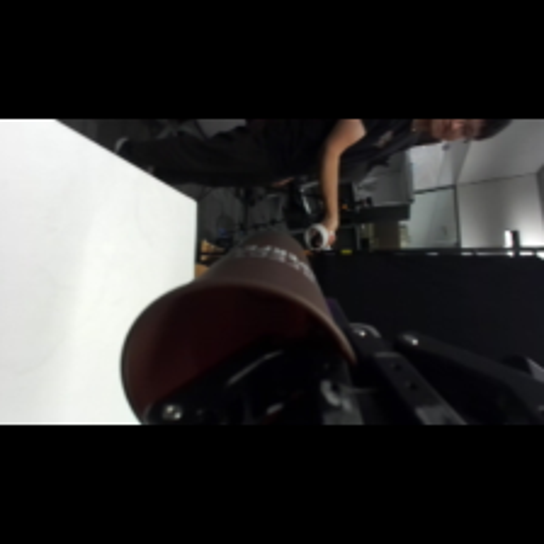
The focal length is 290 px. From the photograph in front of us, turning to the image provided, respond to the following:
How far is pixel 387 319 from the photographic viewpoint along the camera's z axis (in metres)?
1.01

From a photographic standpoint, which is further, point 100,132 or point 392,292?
point 100,132

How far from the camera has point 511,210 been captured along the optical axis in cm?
290.4

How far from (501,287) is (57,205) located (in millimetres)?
1188

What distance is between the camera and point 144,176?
534 millimetres

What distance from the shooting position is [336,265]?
110.0 cm

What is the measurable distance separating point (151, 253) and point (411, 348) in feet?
1.69

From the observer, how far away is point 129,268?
49.3cm

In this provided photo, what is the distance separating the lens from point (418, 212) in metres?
3.17

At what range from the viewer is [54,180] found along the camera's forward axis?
0.39 m

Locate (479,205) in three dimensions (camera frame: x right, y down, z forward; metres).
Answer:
(2.106, -0.721, 2.994)

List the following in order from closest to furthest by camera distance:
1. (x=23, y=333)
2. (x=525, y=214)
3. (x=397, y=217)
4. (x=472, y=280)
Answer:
(x=23, y=333) → (x=472, y=280) → (x=397, y=217) → (x=525, y=214)

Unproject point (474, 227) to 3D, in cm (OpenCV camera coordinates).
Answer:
(205.3, -49.6, 298.8)

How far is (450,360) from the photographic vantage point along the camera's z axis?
0.10 metres

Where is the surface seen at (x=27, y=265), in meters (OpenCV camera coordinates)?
(-0.297, -0.012, 0.356)

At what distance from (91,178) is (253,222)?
6.683ft

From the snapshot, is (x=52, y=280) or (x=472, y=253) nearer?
(x=52, y=280)

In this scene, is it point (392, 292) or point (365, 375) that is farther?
point (392, 292)

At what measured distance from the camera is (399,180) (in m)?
2.43

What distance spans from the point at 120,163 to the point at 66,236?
161mm

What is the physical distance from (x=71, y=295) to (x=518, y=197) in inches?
148.12

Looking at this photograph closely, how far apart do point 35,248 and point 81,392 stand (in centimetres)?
20.1

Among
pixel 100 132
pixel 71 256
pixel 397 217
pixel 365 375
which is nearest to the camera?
pixel 365 375
